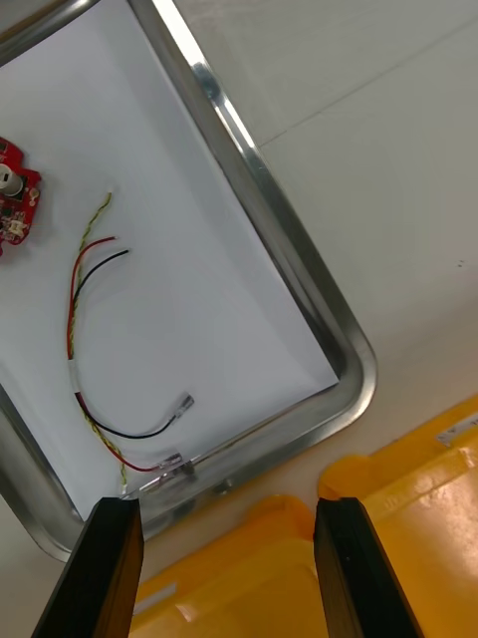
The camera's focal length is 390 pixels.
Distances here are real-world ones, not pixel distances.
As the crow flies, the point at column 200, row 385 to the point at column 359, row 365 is 11cm.
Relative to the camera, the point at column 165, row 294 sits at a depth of 27cm.
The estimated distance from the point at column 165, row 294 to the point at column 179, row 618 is 20cm.
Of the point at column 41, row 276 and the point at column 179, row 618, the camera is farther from the point at column 41, row 276.
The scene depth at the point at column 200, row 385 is 28cm.
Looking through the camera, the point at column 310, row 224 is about 27cm away.
